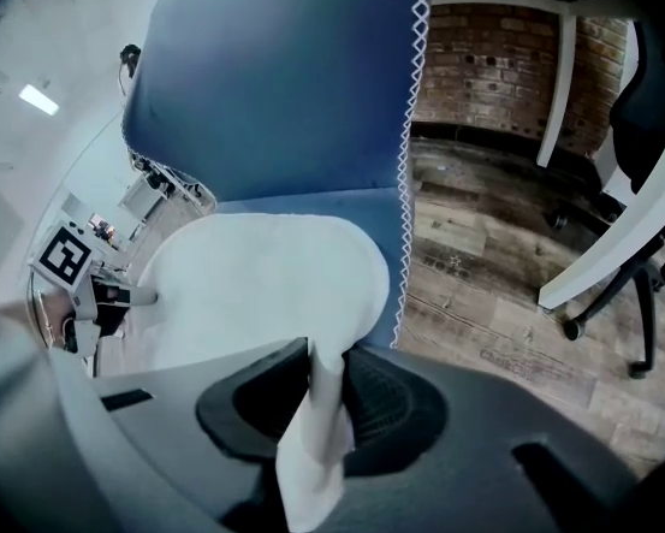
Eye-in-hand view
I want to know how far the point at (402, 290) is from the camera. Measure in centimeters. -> 15.1
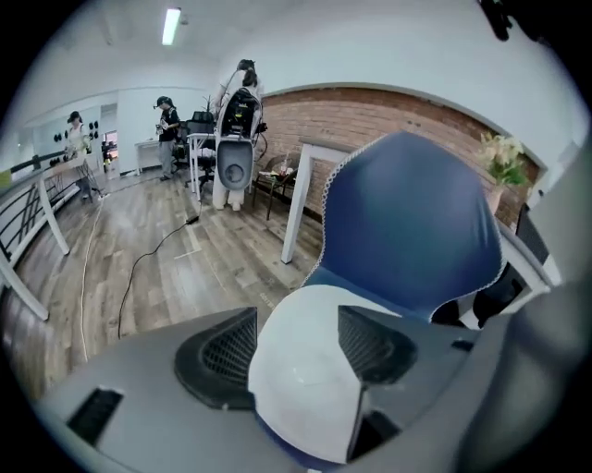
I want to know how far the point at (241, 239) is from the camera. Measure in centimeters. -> 108.2
